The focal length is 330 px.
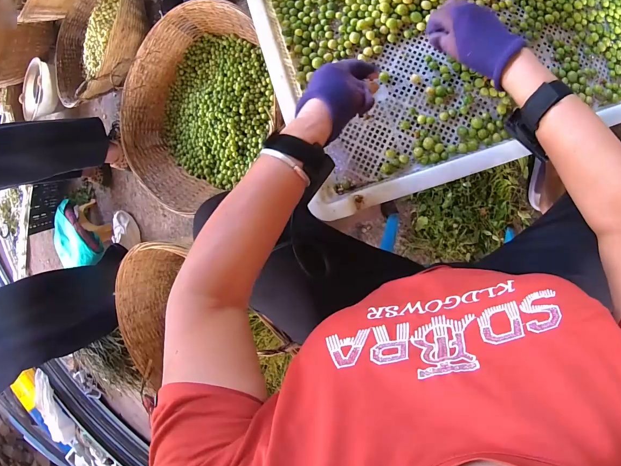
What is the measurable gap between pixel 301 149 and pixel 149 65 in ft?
2.588

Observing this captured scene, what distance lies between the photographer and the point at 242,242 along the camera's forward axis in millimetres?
317

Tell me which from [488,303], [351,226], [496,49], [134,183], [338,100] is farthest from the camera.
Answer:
[134,183]

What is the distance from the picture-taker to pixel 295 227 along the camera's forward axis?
43.6 centimetres

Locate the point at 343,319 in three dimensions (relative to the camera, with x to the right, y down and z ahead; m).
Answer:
(0.026, 0.073, 0.272)

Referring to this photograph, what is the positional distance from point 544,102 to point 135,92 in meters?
1.013

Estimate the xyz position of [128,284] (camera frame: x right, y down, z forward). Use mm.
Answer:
(-476, 145, 764)

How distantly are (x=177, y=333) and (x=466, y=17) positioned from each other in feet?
1.386

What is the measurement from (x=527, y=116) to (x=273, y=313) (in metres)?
0.426

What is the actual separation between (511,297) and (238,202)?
0.852 feet

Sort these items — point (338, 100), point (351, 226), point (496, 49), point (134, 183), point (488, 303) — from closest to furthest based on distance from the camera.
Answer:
point (488, 303)
point (496, 49)
point (338, 100)
point (351, 226)
point (134, 183)

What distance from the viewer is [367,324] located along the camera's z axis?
0.252 meters

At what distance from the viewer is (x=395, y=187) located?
16.86 inches

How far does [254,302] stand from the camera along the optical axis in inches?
19.11

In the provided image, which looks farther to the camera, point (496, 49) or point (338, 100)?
point (338, 100)

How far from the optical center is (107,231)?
46.76 inches

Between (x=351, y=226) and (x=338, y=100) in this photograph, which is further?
(x=351, y=226)

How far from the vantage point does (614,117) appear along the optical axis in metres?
0.294

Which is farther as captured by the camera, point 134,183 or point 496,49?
point 134,183

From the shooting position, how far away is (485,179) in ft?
2.239

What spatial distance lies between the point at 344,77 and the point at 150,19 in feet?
3.614

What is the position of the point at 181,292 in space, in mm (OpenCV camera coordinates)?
(-118, 57, 284)

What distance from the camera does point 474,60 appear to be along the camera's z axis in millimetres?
284
